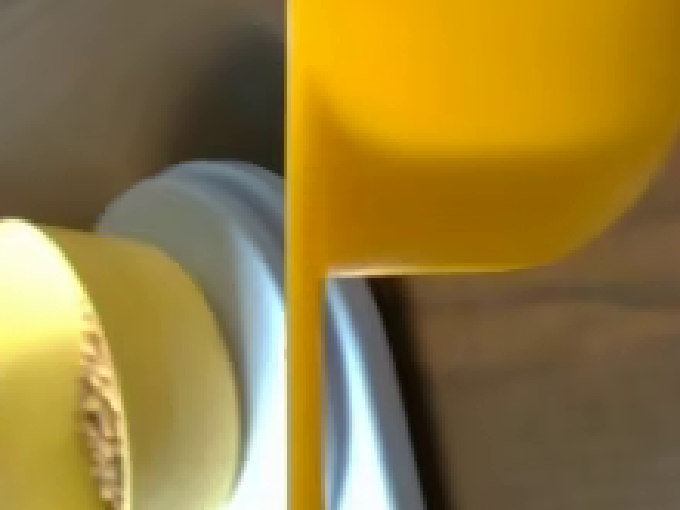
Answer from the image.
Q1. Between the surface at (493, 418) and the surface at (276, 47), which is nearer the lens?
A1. the surface at (493, 418)

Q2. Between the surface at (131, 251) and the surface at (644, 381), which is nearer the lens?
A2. the surface at (644, 381)

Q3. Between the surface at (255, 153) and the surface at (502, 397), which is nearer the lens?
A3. the surface at (502, 397)

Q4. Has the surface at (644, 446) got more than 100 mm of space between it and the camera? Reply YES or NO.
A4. YES

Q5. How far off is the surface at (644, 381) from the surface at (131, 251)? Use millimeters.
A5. 148 mm

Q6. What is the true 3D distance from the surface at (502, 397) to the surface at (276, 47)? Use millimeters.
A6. 137 mm

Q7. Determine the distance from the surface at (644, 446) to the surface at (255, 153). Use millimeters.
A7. 165 mm

